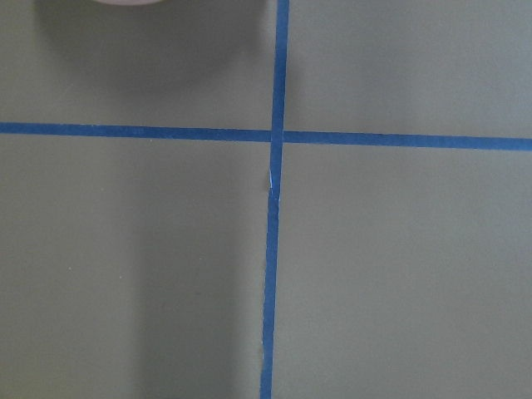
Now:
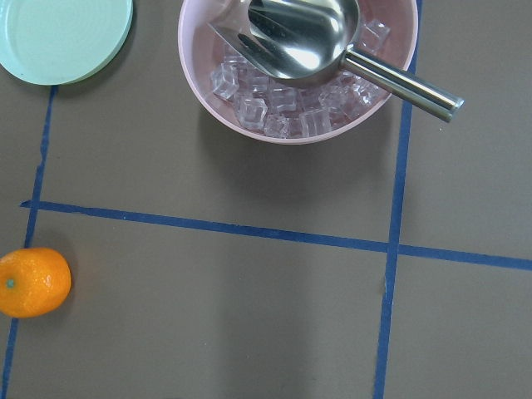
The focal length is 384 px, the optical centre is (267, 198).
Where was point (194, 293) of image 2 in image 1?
[50, 211]
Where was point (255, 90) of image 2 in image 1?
out of view
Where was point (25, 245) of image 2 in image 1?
out of view
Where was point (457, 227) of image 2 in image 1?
[348, 105]
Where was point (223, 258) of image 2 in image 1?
[80, 166]
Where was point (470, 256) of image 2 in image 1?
[363, 137]
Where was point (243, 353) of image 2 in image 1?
[116, 274]
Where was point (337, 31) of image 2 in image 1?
out of view
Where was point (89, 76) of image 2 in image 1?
out of view
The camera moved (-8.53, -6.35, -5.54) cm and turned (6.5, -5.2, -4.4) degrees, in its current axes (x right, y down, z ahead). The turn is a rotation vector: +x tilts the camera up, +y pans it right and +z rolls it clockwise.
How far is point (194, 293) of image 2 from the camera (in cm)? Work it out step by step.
Same point in image 1: (50, 211)
Lens distortion: small
With the camera's turn undone = (50, 211) rotated by (-6.5, 5.2, 4.4) degrees = (90, 239)
Parallax in x = 90 - 194 = -104 px
Pixels from centre = 90 - 267 = -177 px
Depth = (focal length * move right - pixels from centre * move ahead) / parallax = (384 * (-8.53) - (-177) * (-5.54)) / (-104) = (-3275.52 - 980.58) / (-104) = -4256.1 / (-104) = 40.9 cm
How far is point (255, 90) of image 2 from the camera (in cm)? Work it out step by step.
Same point in image 1: out of view, so can't triangulate
Depth by eye: about 36.6 cm
